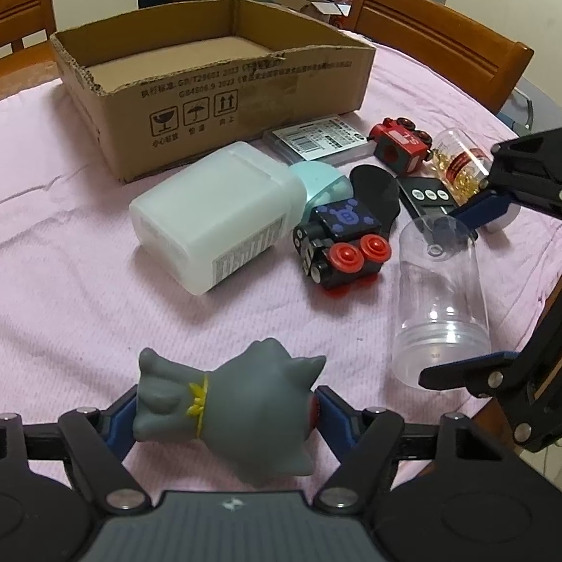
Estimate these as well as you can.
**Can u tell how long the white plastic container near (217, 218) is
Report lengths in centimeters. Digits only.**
9.1

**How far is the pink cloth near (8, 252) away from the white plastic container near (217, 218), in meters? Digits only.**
0.145

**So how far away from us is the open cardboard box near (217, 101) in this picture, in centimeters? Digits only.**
22.2

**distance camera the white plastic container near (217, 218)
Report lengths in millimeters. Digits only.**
175

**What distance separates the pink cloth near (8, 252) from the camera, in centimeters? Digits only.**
20.7

